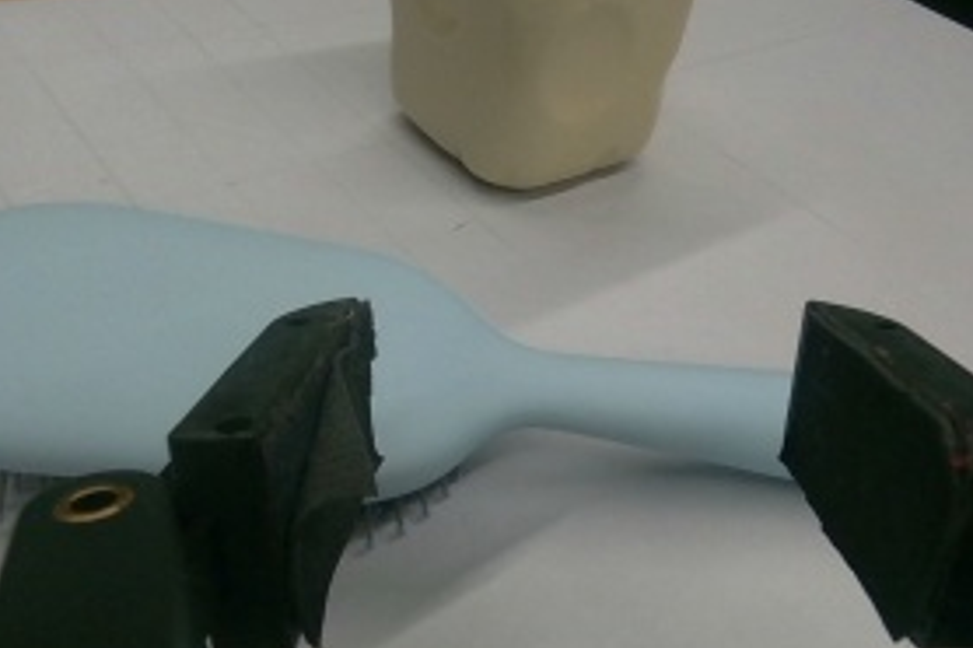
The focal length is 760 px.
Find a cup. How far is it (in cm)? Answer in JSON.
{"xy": [544, 75], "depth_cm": 23.0}
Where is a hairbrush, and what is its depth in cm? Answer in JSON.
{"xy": [152, 345], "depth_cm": 14.2}
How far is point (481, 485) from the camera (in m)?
0.185
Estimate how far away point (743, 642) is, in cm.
16.8
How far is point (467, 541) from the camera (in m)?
0.174
